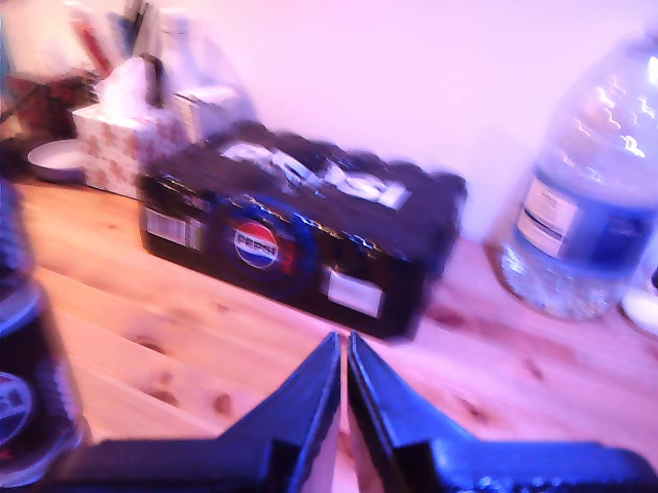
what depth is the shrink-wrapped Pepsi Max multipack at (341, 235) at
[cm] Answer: Around 49.7 centimeters
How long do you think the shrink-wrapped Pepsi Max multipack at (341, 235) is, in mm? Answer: Around 385 millimeters
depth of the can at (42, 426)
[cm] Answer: Around 25.0 centimeters
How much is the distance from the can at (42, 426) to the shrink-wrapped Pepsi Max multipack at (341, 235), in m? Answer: Around 0.316 meters
